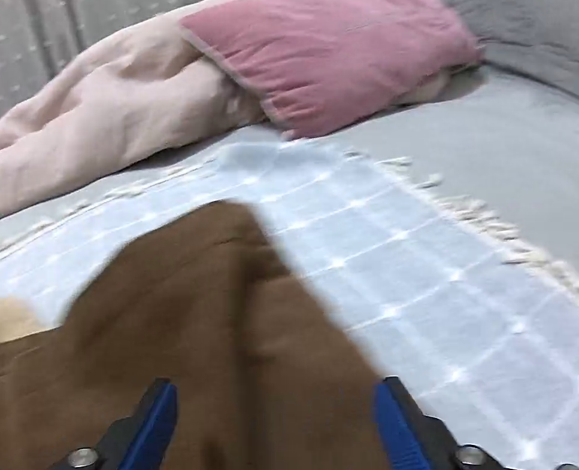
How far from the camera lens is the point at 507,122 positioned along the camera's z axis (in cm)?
58.1

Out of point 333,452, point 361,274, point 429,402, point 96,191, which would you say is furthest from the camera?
point 96,191

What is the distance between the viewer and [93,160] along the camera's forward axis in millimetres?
581

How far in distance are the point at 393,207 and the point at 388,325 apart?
159 millimetres

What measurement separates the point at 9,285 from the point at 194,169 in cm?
30.7

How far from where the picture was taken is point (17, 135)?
2.173ft

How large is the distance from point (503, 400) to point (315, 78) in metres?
0.563

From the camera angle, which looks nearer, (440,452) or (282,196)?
(440,452)

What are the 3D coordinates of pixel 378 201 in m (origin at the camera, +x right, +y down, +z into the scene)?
(0.093, -0.037, 0.382)

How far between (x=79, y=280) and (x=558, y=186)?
58.4 cm

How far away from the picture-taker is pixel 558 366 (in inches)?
7.06

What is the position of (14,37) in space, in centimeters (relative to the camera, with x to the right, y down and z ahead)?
(-140.7, -112.1, 133.5)

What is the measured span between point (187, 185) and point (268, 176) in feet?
0.371

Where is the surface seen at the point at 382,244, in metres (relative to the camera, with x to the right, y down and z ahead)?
(0.082, 0.007, 0.322)

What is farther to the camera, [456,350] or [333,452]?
[456,350]

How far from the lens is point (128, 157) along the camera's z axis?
595 mm

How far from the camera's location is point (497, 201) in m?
0.362

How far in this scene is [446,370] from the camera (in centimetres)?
20.6

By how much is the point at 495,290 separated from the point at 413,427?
215 millimetres

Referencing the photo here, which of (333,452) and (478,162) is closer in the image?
(333,452)

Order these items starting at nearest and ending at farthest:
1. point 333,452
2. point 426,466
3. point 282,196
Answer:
point 426,466 < point 333,452 < point 282,196

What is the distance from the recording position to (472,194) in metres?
0.378

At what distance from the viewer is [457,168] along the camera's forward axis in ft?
1.425
